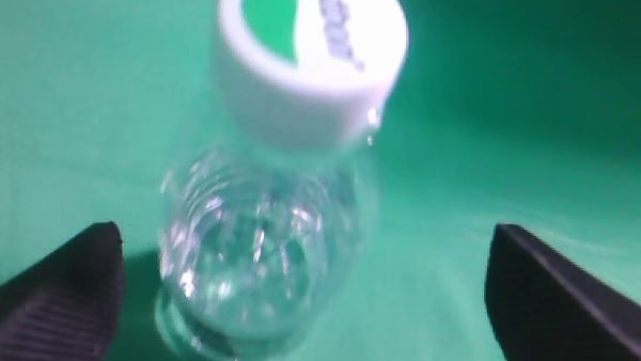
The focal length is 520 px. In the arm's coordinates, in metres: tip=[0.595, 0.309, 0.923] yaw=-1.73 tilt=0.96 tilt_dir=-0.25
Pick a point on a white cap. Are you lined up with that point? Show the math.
White cap: at (310, 53)
Going straight down, the gripper lands at: (293, 298)
Error right in the image ≈ -0.009 m (as if seen from straight overhead; perspective puts the point's pixel right of the landing spot)
Error up in the image ≈ 0.010 m
Image right, in the arm's axes = (cos(yaw), sin(yaw)) = (cos(-1.73), sin(-1.73)) = (-0.159, -0.987)
Image up, in the arm's axes = (-sin(yaw), cos(yaw)) = (0.987, -0.159)
Move = error right × image right + error up × image up = -0.009 × (-0.159, -0.987) + 0.010 × (0.987, -0.159) = (0.011, 0.007) m
New position = tip + move = (0.595, 0.309) + (0.011, 0.007) = (0.606, 0.316) m
Length of the move = √(0.011² + 0.007²) = 0.013 m
Lined up (within 0.02 m)? 0.013 < 0.02, so yes
